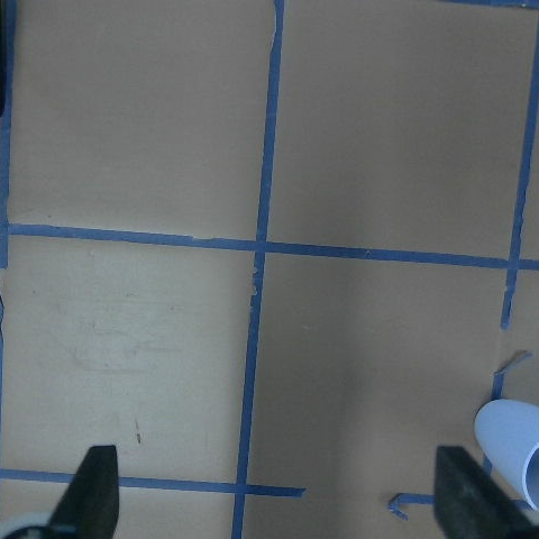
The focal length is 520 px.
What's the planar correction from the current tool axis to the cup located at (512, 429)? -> 228 millimeters to the right; 108 millimeters down.
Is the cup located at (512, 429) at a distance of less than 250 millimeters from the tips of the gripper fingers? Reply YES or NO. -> NO.
